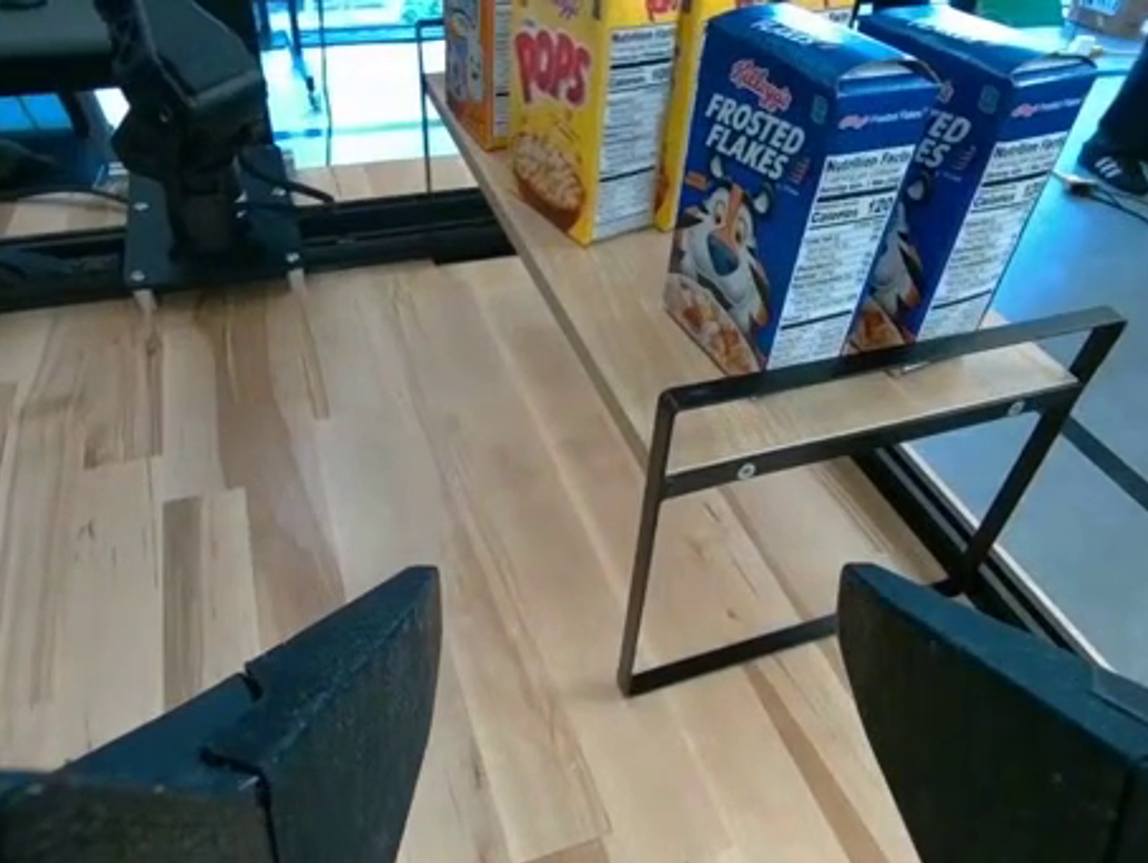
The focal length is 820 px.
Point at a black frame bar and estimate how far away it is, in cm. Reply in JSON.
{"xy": [979, 578], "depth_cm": 44.2}
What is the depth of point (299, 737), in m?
0.065
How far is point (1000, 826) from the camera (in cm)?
7.2
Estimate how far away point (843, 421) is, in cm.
32.1
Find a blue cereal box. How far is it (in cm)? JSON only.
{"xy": [818, 97], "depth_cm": 25.1}
